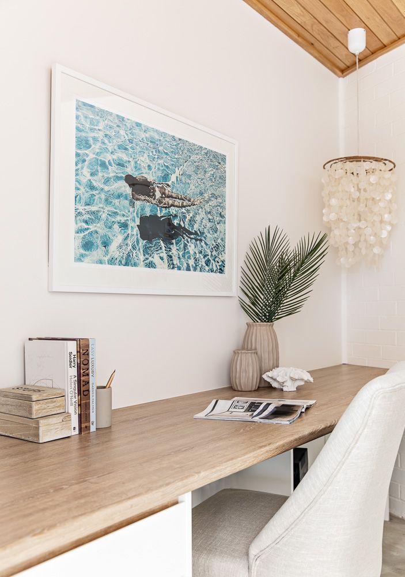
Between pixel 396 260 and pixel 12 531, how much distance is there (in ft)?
7.69

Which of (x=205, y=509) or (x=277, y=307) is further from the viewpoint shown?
(x=277, y=307)

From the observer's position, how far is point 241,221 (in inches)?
83.2

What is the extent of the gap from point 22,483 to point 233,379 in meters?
1.10

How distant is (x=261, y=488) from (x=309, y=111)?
196cm

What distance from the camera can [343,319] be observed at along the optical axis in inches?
110

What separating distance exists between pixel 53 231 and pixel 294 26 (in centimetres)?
181

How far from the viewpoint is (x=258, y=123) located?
224cm

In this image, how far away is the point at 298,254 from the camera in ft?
7.10

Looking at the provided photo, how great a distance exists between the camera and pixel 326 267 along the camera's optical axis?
2674 mm

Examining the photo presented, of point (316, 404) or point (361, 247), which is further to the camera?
point (361, 247)

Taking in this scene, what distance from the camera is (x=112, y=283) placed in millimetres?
1545

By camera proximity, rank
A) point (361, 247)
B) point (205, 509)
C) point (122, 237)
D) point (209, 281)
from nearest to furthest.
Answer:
point (205, 509) → point (122, 237) → point (209, 281) → point (361, 247)

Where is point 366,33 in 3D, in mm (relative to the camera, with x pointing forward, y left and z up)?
(2477, -860, 1340)

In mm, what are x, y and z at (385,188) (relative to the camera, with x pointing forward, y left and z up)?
(2264, -878, 478)

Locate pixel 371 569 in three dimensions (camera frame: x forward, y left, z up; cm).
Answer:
(108, -39, -64)

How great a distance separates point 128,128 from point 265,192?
864 mm

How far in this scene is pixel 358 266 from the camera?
8.95ft

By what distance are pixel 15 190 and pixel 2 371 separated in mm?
498

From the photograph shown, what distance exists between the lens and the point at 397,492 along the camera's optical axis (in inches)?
88.0

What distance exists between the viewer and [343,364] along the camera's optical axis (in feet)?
8.96

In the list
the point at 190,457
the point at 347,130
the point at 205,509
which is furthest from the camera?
the point at 347,130

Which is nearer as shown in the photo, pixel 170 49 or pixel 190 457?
pixel 190 457
